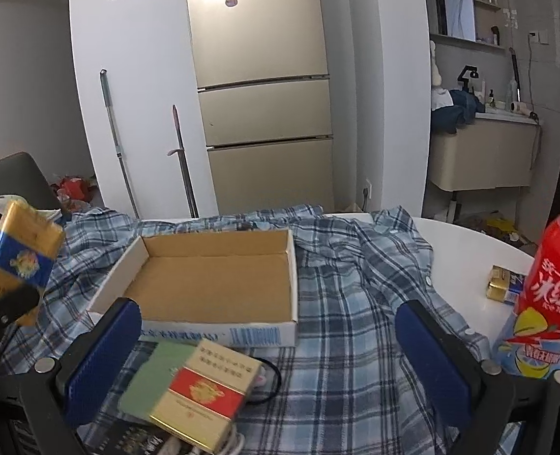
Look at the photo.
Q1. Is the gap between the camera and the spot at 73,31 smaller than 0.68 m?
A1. no

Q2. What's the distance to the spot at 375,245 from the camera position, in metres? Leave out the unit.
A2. 0.390

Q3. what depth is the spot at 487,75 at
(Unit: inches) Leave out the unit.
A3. 57.2

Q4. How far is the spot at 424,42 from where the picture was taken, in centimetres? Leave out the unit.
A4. 104.7

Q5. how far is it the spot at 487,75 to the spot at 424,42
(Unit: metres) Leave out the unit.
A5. 0.847

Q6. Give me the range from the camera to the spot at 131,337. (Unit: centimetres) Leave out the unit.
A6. 9.4

